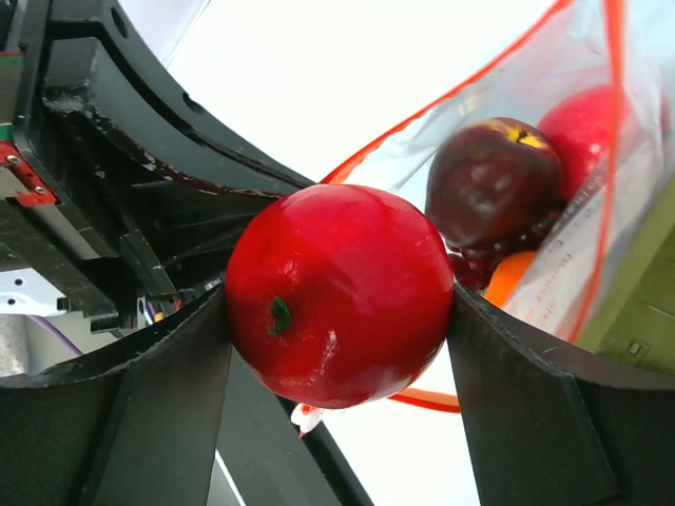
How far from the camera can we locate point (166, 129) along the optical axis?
0.118 meters

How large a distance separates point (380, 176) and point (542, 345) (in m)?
0.342

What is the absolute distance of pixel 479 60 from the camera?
379 millimetres

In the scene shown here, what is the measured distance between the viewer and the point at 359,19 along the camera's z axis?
1.453ft

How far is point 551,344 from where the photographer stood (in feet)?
0.297

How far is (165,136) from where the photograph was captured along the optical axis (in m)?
0.116

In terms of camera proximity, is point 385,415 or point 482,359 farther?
point 385,415

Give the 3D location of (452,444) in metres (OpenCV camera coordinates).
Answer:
(0.109, 0.181, 0.381)

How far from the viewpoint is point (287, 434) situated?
1.508ft

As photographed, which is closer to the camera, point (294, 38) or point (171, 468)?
point (171, 468)

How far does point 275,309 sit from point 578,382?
0.078 m

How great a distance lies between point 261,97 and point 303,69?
0.063 meters

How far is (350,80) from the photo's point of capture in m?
0.443

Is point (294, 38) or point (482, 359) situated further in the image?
point (294, 38)

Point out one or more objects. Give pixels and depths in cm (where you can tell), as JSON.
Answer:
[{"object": "dark maroon fruit", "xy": [493, 179]}, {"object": "red apple", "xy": [340, 295], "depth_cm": 11.5}]

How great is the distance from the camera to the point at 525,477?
8.3 cm

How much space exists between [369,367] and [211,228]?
8.2 centimetres

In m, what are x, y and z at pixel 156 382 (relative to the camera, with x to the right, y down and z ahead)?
(-0.036, 0.027, 0.085)
